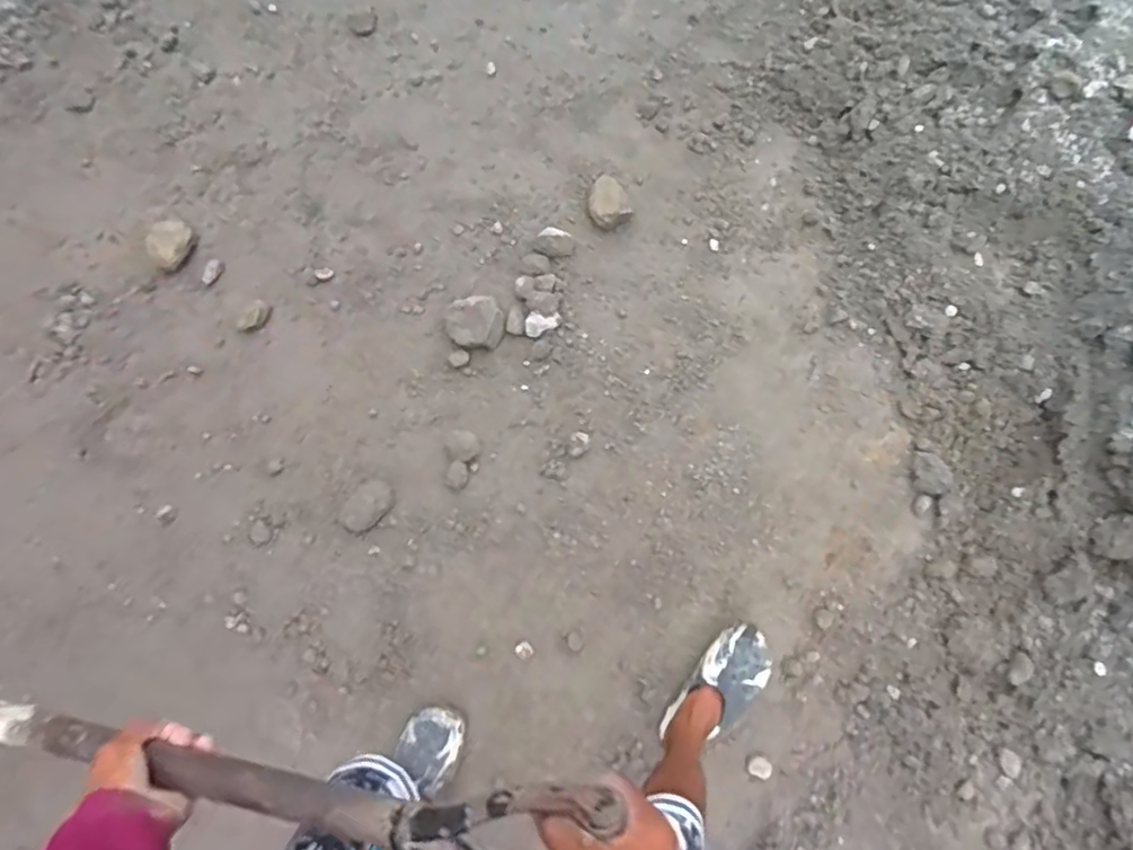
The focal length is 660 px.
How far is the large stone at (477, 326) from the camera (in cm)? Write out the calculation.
Endpoints: (442, 322), (505, 322)
True span ≈ 13.0 cm
Span in pixels = 505 − 442 = 63 px
Distance = focal length × true span / span in pixels = 660 × 13.0 / 63 = 136.2 cm
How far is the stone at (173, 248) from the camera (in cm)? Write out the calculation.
Endpoints: (170, 218), (170, 272)
True span ≈ 11.9 cm
Span in pixels = 272 − 218 = 54 px
Distance = focal length × true span / span in pixels = 660 × 11.9 / 54 = 145.4 cm
